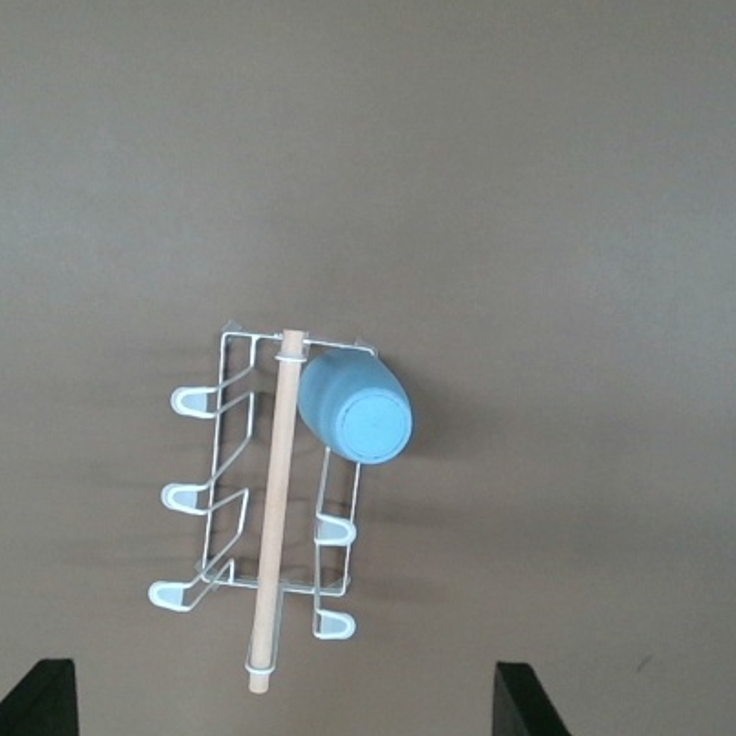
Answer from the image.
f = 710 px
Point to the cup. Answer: (357, 410)
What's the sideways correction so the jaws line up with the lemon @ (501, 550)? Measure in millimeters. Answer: no lemon visible
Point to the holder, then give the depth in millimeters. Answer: (271, 539), 470 millimeters
